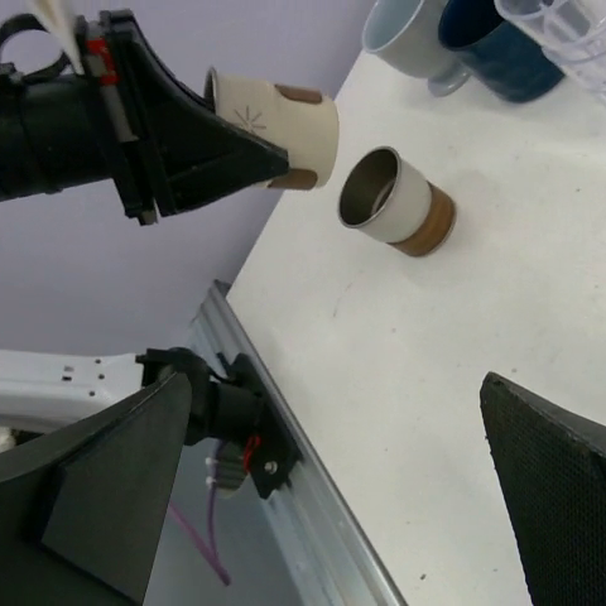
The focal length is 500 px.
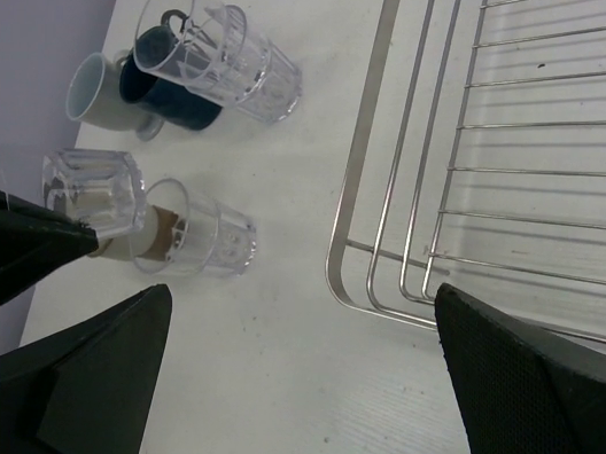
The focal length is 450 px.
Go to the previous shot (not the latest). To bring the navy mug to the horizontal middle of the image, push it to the left.
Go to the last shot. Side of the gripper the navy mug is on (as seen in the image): left
